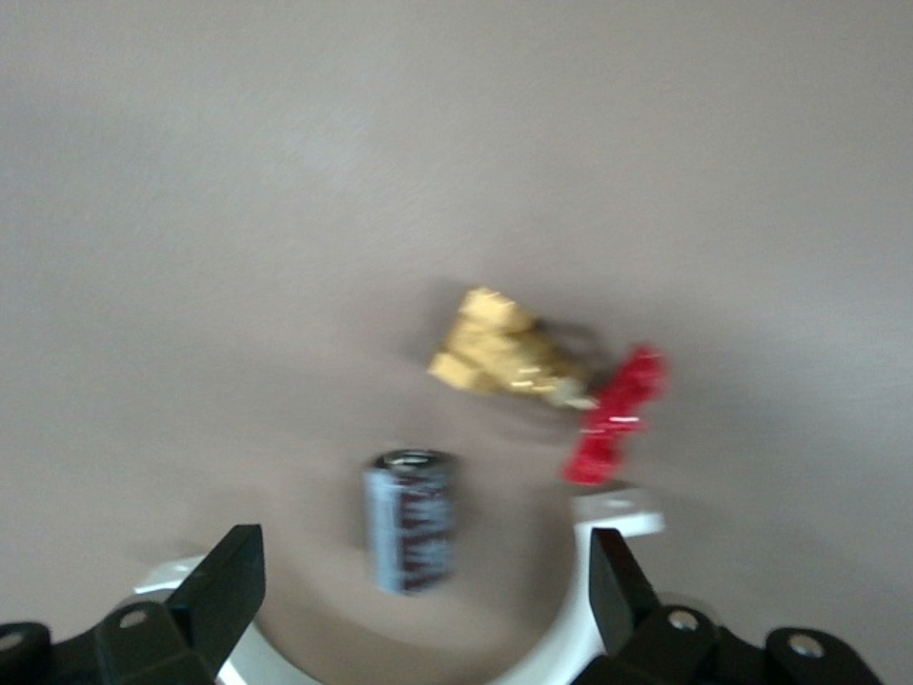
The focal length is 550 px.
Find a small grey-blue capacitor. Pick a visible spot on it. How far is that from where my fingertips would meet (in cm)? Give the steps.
Where the fingertips would meet: at (426, 557), depth ≈ 16.4 cm
Small grey-blue capacitor: at (414, 521), depth ≈ 20.2 cm
Ahead = object depth - fingertip depth = 20.2 - 16.4 = 3.8 cm
Right of the fingertips ≈ -0.7 cm
Down from the fingertips ≈ 0.1 cm
Straight-line distance = √(ahead² + right² + down²) = √(3.8² + (-0.7)² + 0.1²) = 3.9 cm
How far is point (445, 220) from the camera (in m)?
0.208
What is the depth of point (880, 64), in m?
0.190
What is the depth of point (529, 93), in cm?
20.0
